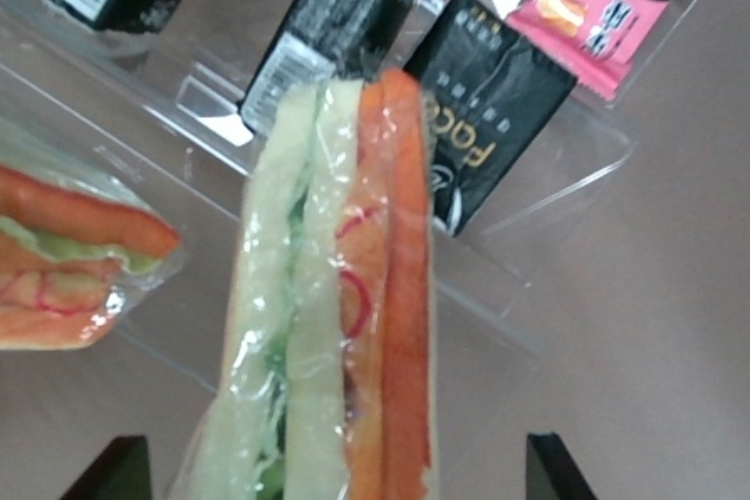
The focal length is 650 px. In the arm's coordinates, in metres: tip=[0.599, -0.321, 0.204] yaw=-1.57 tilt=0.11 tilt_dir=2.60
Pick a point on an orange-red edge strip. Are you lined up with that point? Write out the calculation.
Orange-red edge strip: at (408, 369)
Spot straight below the gripper: (344, 441)
Offset right in the image ≈ 0.016 m
Offset up in the image ≈ 0.020 m
Image right, in the arm's axes = (cos(yaw), sin(yaw)) = (cos(-1.57), sin(-1.57)) = (0.001, -1.000)
Image up, in the arm's axes = (-sin(yaw), cos(yaw)) = (1.000, 0.001)
Move = offset right × image right + offset up × image up = 0.016 × (0.001, -1.000) + 0.020 × (1.000, 0.001) = (0.020, -0.016) m
New position = tip + move = (0.599, -0.321) + (0.020, -0.016) = (0.619, -0.337) m
Length of the move = √(0.020² + (-0.016)²) = 0.026 m
Lined up (within 0.02 m)? 0.026 ≥ 0.02, so no
